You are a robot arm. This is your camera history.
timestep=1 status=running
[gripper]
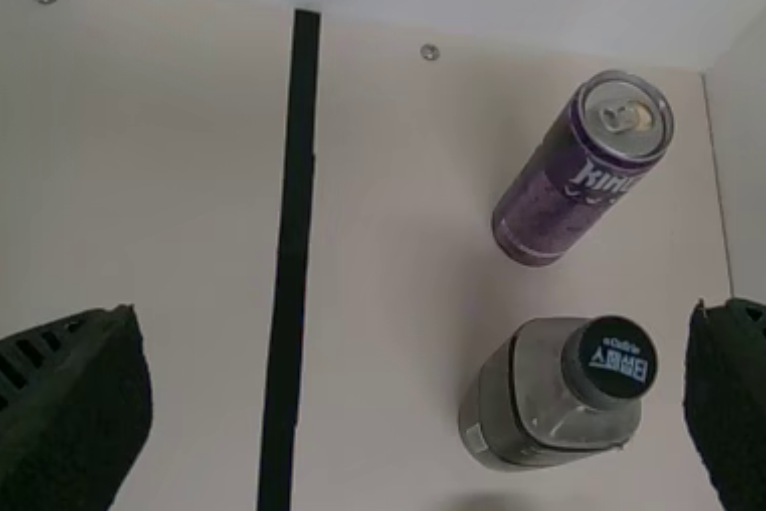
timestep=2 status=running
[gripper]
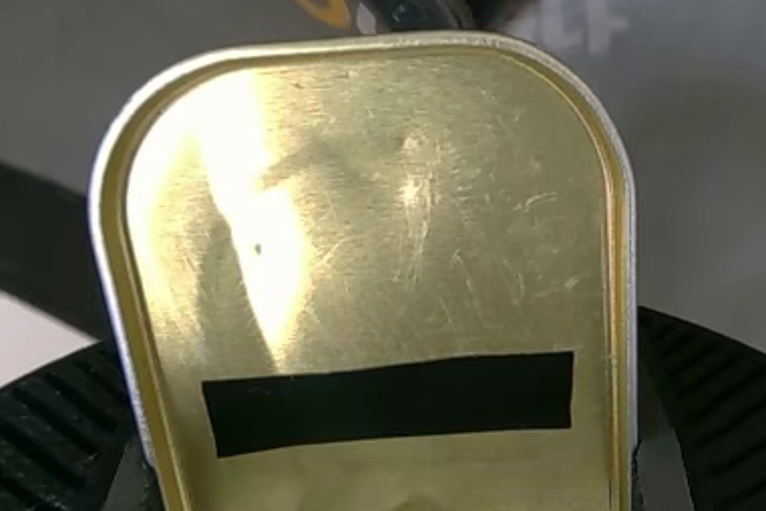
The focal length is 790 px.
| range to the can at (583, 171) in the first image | 419 millimetres |
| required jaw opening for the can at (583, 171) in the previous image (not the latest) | 54 millimetres |
